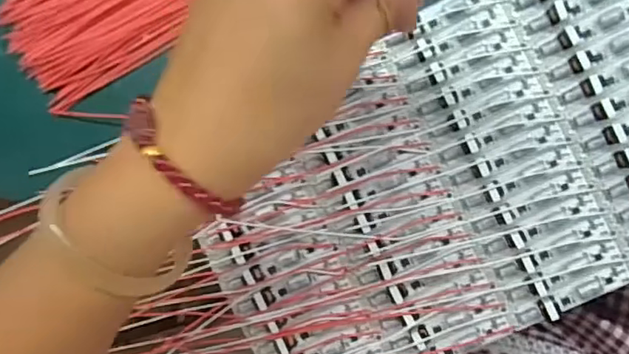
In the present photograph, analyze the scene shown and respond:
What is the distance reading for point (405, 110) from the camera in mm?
330

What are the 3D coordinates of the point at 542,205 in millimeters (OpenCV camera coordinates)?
(133, 16, 314)

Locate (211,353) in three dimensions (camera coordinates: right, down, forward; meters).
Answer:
(-0.063, 0.111, 0.363)

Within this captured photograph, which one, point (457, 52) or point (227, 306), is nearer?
point (457, 52)

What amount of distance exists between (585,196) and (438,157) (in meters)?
0.088

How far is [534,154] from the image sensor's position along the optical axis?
314 mm

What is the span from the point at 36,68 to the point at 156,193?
0.680ft

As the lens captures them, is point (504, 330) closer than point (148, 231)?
No

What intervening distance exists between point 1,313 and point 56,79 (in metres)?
0.179

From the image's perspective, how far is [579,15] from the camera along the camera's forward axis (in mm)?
305

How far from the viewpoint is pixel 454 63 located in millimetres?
321

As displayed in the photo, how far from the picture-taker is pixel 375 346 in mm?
342

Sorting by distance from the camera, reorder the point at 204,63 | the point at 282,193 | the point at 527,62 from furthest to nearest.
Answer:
the point at 282,193, the point at 527,62, the point at 204,63

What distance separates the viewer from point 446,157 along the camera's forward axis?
0.323 m

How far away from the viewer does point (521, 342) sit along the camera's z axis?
399mm

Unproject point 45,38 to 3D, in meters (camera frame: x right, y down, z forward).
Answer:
(-0.163, -0.085, 0.369)

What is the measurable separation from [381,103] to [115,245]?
175 millimetres

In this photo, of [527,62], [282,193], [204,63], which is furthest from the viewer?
[282,193]

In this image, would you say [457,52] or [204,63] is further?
[457,52]

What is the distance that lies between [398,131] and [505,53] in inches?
3.03

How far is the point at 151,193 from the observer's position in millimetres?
215

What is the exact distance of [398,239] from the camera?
0.330 metres

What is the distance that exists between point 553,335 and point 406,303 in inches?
6.26
